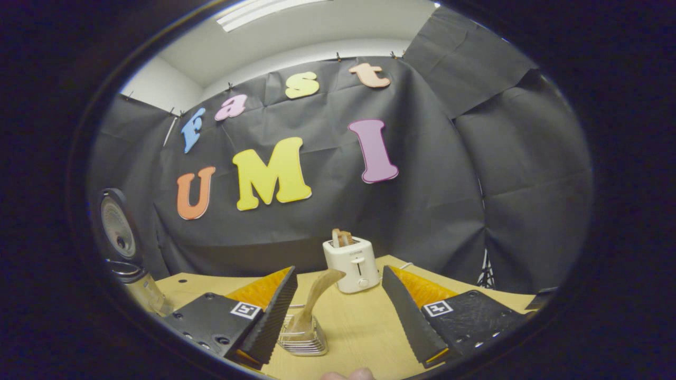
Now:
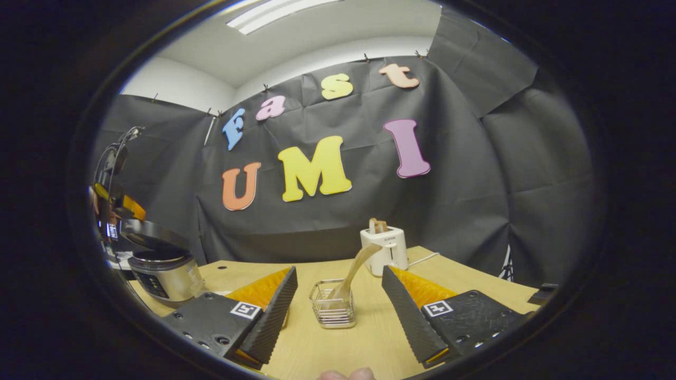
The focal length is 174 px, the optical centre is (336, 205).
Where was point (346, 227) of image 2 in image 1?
[307, 238]
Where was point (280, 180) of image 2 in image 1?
[234, 186]
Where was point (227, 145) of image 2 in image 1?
[184, 148]
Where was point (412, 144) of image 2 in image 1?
[379, 147]
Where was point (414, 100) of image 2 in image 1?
[383, 100]
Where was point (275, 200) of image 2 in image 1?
[230, 209]
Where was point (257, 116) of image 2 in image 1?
[216, 116]
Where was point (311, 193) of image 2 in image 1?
[267, 201]
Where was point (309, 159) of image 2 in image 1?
[266, 163]
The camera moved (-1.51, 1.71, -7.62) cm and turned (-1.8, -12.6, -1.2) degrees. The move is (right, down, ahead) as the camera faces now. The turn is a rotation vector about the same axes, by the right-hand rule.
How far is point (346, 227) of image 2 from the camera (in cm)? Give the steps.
In image 1: (307, 238)
Lens distortion: small
Without the rotation = (307, 238) rotated by (1.8, 12.6, 1.2) degrees = (345, 232)
Shift in y = 232 - 227 = 5 px, too small to triangulate
Estimated depth ≈ 77.5 cm
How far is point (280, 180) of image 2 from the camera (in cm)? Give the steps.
In image 1: (234, 186)
Lens distortion: too large to triangulate
Estimated depth ≈ 88.9 cm
